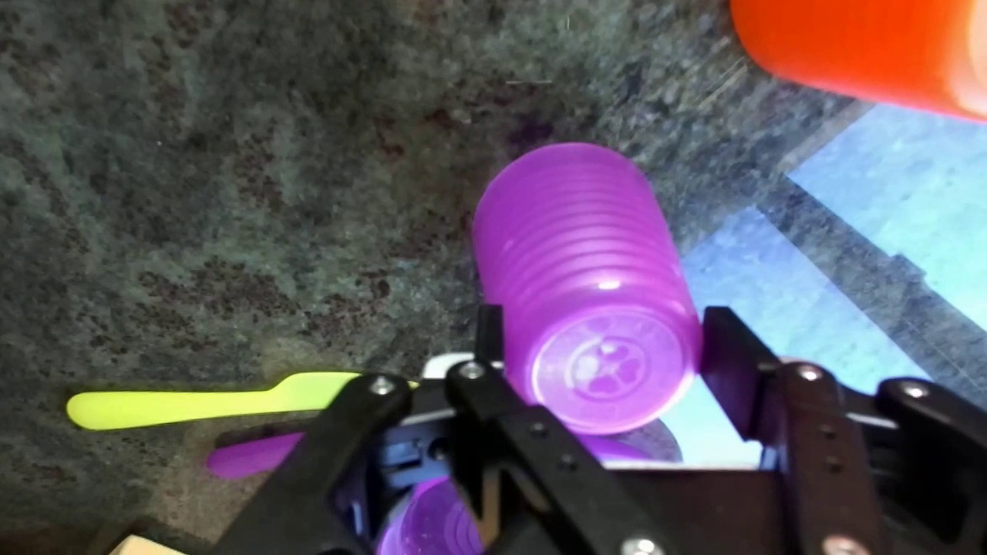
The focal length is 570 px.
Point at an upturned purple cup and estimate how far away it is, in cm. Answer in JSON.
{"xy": [581, 232], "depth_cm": 16.2}
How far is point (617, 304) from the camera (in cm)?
14.5
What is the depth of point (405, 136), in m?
0.207
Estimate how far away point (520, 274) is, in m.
0.162
